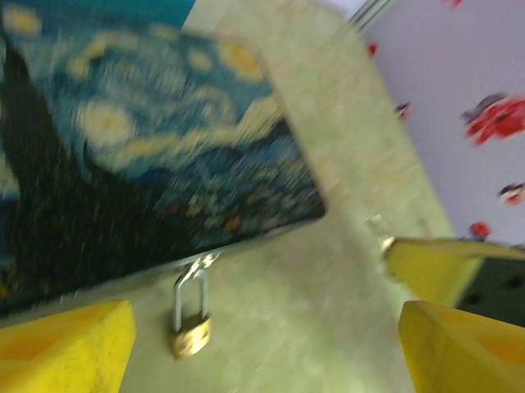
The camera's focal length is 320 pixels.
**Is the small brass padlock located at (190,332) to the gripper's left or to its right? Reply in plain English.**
It's left for the small brass padlock located at (190,332).

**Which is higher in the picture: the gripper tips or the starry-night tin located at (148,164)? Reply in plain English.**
The starry-night tin located at (148,164) is higher in the picture.

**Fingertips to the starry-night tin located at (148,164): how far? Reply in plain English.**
12.8 cm in a straight line.

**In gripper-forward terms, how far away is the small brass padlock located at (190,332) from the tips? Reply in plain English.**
Close to 8.0 cm.

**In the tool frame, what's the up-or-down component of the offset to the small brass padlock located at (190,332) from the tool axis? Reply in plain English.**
Move 12.0 cm down.

